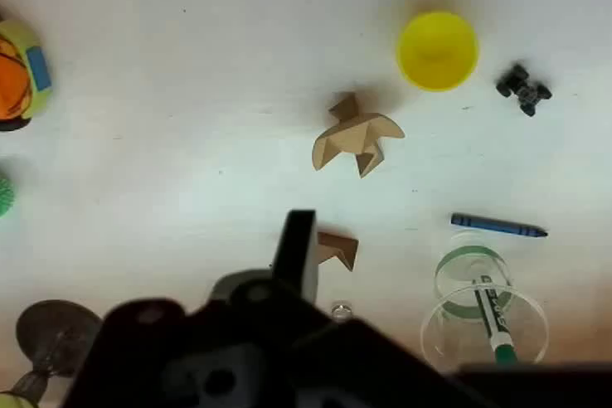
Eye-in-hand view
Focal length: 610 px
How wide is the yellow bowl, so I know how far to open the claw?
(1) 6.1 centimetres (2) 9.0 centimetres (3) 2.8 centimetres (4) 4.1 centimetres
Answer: 1
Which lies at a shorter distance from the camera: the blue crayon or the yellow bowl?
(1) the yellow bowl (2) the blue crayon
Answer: 1
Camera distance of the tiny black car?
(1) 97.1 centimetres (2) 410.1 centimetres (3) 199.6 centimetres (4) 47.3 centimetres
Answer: 4
